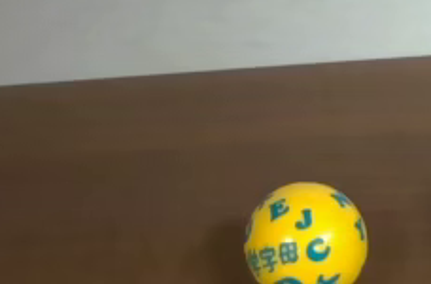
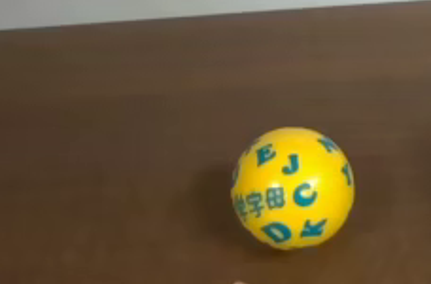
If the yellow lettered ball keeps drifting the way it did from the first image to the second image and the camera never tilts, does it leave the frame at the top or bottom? top
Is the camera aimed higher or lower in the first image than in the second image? higher
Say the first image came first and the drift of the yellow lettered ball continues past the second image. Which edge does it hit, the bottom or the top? the top
